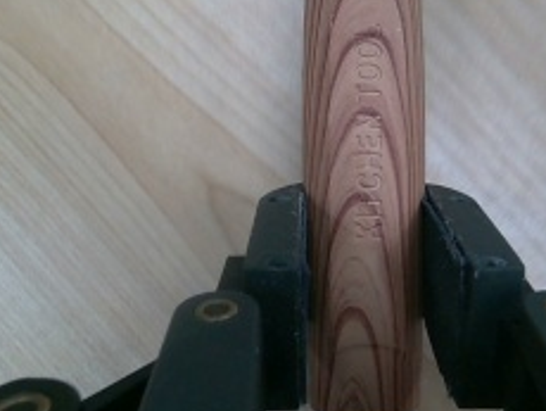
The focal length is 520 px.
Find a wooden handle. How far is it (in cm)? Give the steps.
Position in the image: (364, 122)
Opposite edges: (307, 185), (423, 185)
Size in pixels = 423 - 307 = 116 px
Physical size ~ 2.1 cm
Distance = focal length * physical size / size in pixels = 520 * 2.1 / 116 = 9.4 cm
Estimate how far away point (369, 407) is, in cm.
8.5
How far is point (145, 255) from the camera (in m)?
0.119
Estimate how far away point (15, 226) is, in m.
0.120
